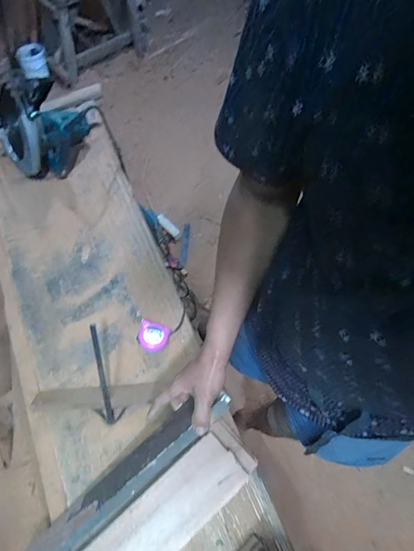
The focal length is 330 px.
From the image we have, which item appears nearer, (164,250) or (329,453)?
(329,453)

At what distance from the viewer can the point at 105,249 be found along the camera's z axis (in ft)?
2.77

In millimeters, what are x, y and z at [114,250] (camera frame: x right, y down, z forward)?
(-245, -62, 847)

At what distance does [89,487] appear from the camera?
1.814 ft

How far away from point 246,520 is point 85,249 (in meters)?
0.72

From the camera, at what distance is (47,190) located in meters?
0.93

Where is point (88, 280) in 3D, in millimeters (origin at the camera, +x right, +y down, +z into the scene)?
(-301, 14, 799)

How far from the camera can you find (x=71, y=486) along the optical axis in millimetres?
556

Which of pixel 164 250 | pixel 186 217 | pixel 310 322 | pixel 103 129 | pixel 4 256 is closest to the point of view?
pixel 310 322

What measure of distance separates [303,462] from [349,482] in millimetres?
153

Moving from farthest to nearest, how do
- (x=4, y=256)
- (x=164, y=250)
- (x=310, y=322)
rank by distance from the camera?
(x=164, y=250), (x=4, y=256), (x=310, y=322)

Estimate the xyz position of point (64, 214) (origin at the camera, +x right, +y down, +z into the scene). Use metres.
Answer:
(-0.397, -0.166, 0.891)

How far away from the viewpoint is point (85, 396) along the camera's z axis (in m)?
0.61

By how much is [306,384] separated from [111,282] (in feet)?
1.71

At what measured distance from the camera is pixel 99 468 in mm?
575

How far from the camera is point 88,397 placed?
0.61m

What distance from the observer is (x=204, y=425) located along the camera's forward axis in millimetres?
449

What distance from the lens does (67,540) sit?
426 millimetres

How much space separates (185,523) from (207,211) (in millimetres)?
1628

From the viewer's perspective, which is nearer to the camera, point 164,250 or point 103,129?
point 103,129

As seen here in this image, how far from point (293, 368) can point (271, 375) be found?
0.11 meters

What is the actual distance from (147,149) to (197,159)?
330 millimetres
